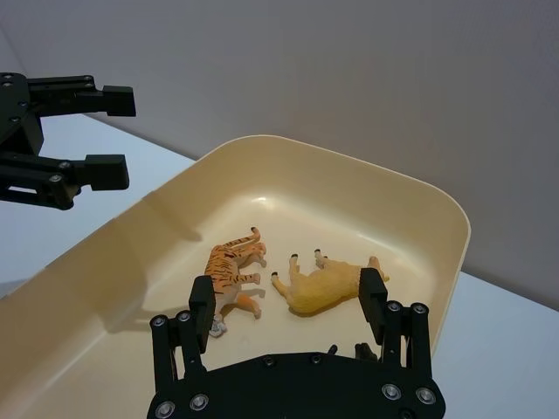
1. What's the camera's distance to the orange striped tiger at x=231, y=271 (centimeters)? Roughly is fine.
31 cm
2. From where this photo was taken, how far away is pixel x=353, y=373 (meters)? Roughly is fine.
0.11 m
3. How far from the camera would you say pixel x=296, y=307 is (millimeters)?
292 mm
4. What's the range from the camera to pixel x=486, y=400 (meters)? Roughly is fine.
0.24 m
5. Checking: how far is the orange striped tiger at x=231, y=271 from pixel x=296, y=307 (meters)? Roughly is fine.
0.07 m
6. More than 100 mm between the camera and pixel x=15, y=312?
Yep
